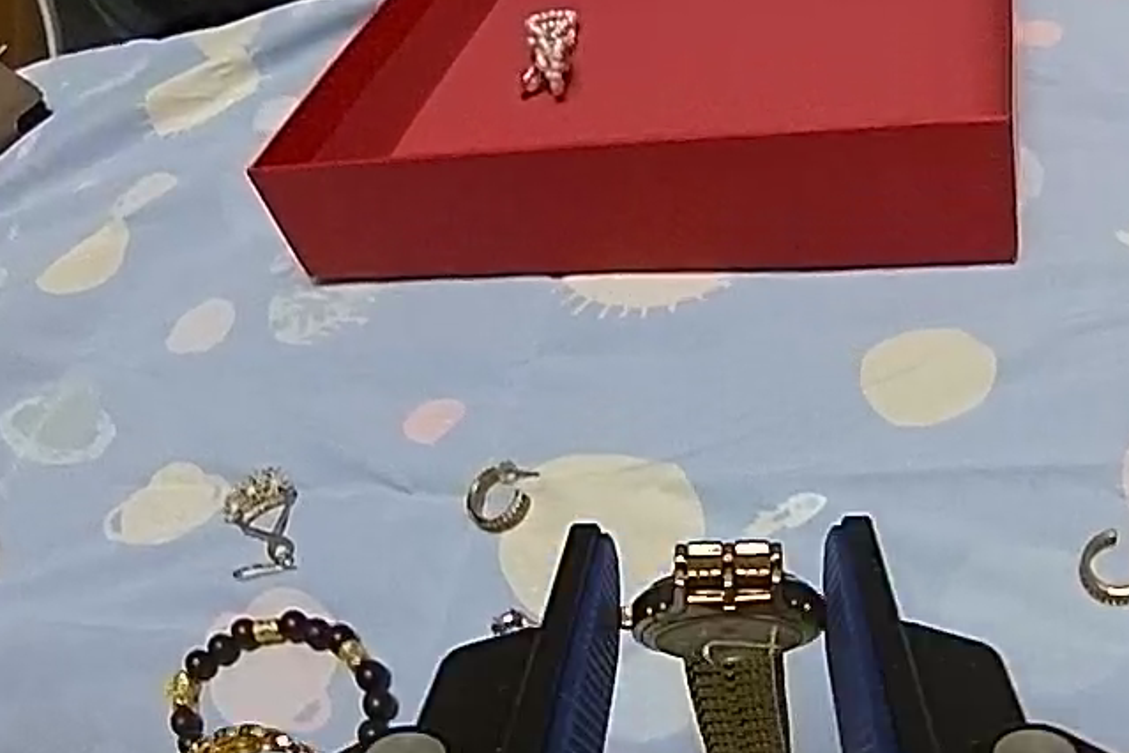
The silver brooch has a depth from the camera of 43 cm.
